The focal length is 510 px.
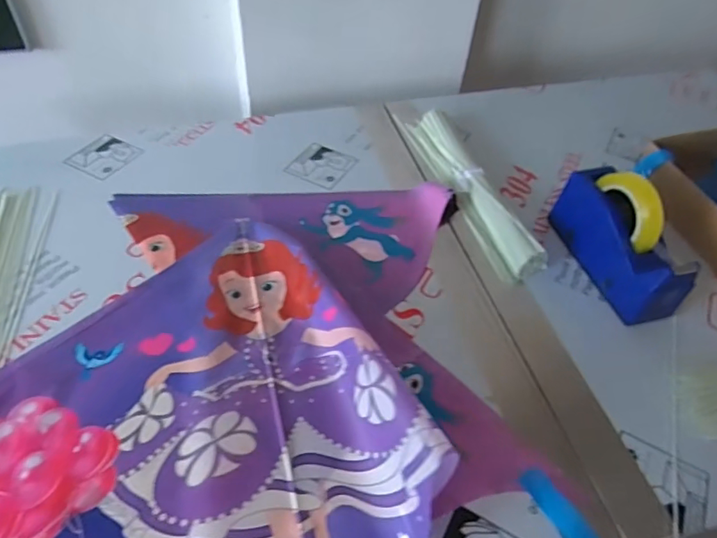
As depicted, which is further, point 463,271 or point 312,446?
point 463,271

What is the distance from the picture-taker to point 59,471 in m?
0.503

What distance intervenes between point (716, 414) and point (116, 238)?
31.24 inches

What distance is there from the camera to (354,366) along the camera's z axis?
561mm

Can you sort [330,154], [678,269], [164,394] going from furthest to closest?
[330,154] → [678,269] → [164,394]

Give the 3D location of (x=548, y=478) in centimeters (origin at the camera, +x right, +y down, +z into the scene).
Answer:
(19.5, 21.5, 53.7)

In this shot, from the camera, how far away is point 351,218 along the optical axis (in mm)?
775

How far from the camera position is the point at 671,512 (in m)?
0.532

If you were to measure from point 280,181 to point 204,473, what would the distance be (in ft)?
1.559

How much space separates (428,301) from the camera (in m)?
0.677

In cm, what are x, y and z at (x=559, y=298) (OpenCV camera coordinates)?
(27.8, 4.1, 72.7)

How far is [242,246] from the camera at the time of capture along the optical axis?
28.17 inches

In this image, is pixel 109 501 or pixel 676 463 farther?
pixel 676 463

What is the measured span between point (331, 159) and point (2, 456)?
61.4cm

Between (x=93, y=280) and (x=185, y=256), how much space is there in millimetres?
124

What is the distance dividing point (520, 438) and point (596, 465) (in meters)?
0.098

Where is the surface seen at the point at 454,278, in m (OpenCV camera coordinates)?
(0.130, 0.012, 0.706)

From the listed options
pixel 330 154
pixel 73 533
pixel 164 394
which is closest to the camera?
pixel 73 533

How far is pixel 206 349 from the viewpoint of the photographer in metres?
0.607

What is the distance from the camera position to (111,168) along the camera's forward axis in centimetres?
81.0

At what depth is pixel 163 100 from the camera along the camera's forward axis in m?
1.071

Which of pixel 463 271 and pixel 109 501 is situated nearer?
pixel 109 501

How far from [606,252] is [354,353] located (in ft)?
1.253
